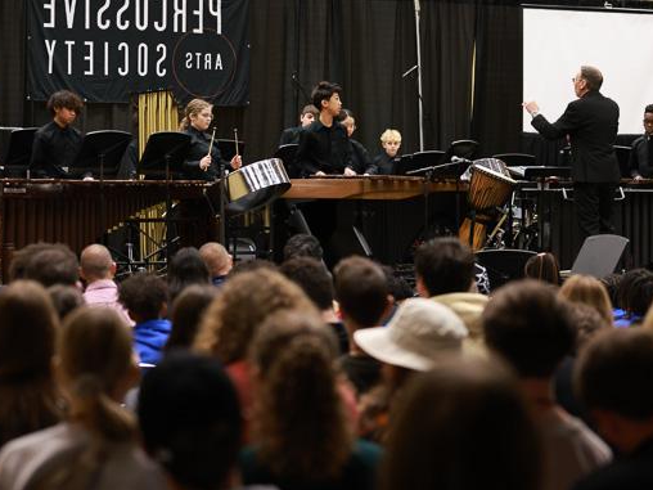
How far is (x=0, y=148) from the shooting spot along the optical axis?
46.9ft

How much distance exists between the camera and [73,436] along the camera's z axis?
8.98 ft

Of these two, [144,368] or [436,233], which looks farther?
[436,233]

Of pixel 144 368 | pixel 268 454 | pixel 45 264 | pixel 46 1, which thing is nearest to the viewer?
pixel 268 454

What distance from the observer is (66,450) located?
268 cm

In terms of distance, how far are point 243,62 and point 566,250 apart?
15.9 feet

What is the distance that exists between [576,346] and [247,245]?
8801mm

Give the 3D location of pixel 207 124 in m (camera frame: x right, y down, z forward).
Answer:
(-1.21, -1.23, 12.50)

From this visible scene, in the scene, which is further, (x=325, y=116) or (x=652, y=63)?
(x=652, y=63)

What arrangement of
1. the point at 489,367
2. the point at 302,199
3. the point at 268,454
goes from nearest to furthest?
1. the point at 489,367
2. the point at 268,454
3. the point at 302,199

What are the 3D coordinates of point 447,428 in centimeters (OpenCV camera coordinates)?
(17, 25, 171)

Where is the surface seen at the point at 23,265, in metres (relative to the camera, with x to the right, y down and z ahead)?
(-1.44, 0.10, 5.84)

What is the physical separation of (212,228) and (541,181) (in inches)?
132

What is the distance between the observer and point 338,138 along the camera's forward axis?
12210 millimetres

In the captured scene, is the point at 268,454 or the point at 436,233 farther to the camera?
the point at 436,233

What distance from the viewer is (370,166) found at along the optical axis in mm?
13033

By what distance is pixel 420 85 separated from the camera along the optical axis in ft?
53.0

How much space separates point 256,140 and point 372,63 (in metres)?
1.89

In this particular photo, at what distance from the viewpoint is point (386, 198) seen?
11.2m

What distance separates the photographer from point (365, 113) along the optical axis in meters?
15.9

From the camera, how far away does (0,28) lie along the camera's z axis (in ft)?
47.4

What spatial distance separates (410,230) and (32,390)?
896 centimetres

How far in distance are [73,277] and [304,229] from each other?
576 cm
